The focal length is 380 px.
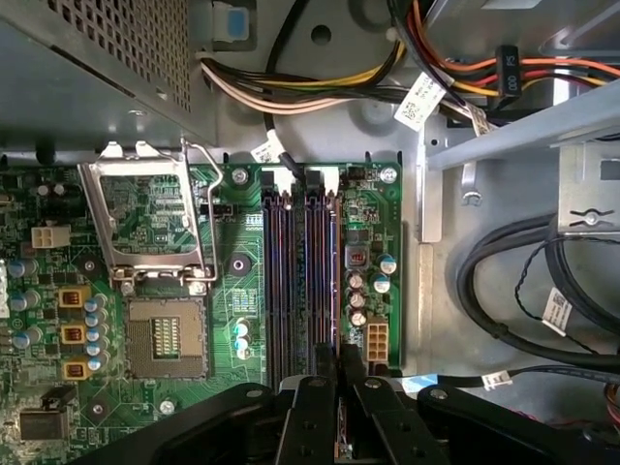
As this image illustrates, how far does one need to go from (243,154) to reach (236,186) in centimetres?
1.9

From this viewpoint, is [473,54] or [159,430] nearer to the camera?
[159,430]

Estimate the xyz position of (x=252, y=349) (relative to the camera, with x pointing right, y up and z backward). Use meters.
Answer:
(-0.029, -0.056, -0.192)

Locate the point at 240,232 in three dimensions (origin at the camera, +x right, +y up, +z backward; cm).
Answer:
(-3.4, 0.2, -18.7)

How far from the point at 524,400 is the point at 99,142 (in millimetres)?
255

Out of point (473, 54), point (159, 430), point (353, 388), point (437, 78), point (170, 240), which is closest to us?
point (159, 430)

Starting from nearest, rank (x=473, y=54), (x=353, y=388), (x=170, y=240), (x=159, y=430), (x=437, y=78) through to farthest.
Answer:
(x=159, y=430)
(x=353, y=388)
(x=437, y=78)
(x=473, y=54)
(x=170, y=240)

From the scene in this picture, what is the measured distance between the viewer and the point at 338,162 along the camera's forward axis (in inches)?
7.38

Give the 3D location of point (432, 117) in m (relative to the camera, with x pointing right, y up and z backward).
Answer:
(0.060, 0.058, -0.187)

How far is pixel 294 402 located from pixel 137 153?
0.119 m

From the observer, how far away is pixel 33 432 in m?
0.194

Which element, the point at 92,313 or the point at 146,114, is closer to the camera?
the point at 146,114

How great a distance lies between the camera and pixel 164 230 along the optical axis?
18.7cm

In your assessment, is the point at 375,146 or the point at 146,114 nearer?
the point at 146,114

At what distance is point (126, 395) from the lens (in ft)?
0.638

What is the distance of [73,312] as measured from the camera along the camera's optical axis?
18.9 cm

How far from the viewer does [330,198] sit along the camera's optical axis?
176 mm

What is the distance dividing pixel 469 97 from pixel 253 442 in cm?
15.7

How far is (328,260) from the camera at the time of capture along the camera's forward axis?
179mm

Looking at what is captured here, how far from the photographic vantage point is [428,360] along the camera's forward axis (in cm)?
20.8

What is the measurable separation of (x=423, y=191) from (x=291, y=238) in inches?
2.78

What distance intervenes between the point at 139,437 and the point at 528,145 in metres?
0.124

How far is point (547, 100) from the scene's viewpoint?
0.187 metres
